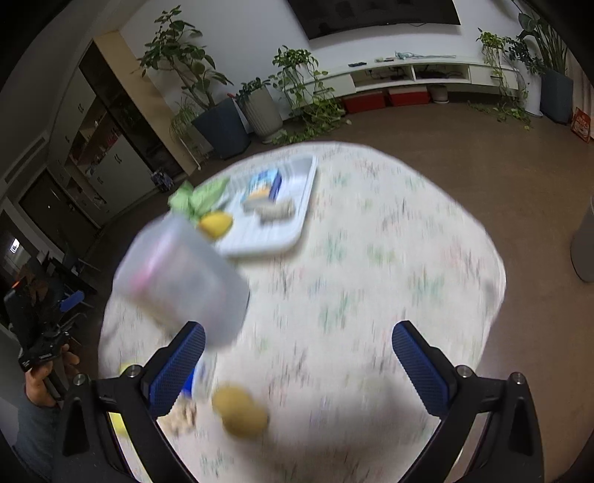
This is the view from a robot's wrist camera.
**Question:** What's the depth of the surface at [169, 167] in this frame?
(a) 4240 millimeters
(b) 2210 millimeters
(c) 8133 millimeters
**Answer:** (b) 2210 millimeters

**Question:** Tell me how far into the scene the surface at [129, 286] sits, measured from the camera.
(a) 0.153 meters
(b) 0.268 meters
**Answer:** (a) 0.153 meters

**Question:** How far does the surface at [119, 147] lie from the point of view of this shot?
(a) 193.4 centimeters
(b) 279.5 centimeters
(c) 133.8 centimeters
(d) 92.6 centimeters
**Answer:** (a) 193.4 centimeters

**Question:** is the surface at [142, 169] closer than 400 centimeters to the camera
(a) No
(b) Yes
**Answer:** (b) Yes

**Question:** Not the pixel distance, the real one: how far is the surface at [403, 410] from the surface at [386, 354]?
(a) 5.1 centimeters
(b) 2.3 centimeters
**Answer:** (a) 5.1 centimeters

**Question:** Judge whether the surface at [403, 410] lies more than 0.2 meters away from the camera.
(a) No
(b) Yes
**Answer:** (a) No

